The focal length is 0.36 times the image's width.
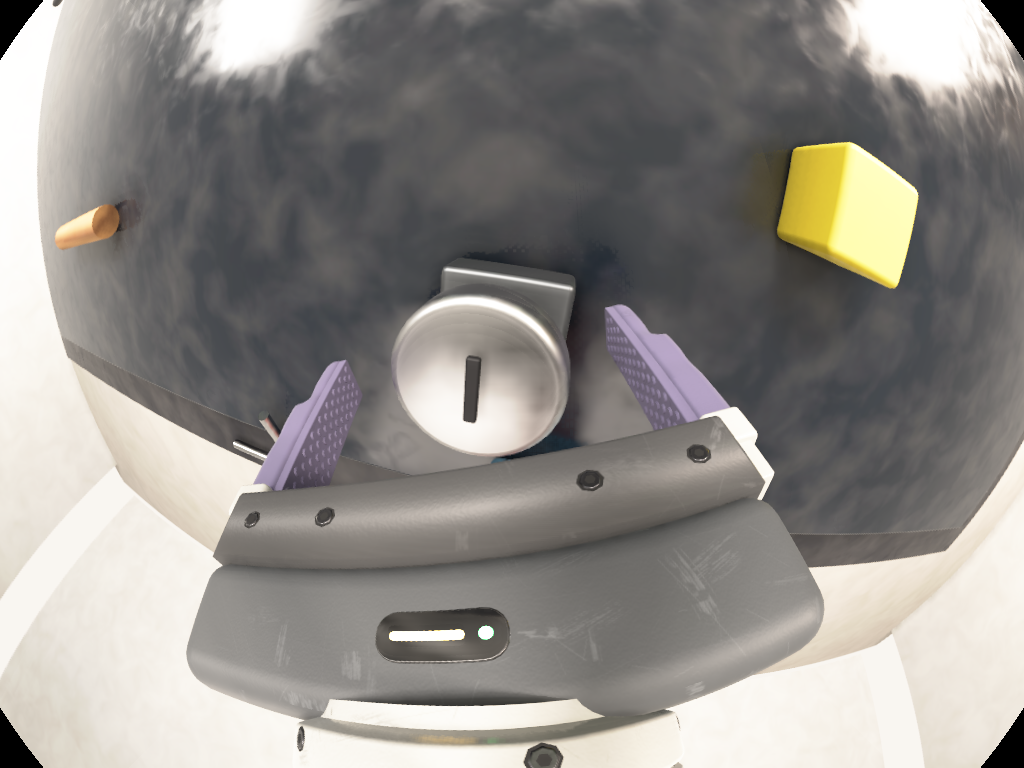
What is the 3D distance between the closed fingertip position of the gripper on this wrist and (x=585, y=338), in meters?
0.064

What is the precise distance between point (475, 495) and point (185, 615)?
4.832 metres

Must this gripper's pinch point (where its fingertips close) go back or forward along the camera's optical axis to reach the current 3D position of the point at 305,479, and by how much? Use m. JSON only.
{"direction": "back", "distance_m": 0.052}

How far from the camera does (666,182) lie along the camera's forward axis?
0.458 ft

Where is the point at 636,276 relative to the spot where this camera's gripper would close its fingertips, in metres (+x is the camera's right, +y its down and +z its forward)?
(0.076, -0.039, 0.013)

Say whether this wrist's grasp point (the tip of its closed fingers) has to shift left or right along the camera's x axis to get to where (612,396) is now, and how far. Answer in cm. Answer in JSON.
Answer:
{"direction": "right", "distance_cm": 7.1}

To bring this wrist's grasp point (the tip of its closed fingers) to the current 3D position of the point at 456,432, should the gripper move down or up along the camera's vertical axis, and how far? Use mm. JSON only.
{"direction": "down", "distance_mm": 32}

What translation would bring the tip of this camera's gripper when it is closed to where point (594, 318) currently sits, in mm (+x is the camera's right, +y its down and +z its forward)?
(57, -20, 27)

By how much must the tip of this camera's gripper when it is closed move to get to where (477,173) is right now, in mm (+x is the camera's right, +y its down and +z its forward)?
(-1, -86, 1)

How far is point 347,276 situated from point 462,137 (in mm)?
100

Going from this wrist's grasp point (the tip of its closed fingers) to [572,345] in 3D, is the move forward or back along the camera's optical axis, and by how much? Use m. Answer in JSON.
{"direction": "forward", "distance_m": 0.037}

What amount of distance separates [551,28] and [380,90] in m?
0.089

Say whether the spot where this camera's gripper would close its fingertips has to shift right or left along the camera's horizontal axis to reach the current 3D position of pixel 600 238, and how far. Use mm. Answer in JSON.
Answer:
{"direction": "right", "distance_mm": 57}

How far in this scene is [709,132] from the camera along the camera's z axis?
0.123 m

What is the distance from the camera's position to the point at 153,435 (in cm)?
193.2

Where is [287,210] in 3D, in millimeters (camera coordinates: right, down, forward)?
(-135, -104, 173)

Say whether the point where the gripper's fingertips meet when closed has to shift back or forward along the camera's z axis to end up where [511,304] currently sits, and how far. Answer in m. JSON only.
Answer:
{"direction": "back", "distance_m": 0.040}

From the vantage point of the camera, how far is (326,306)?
0.201 m

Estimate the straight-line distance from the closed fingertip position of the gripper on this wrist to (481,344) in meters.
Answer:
0.034

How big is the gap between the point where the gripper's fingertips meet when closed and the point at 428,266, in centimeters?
6.2
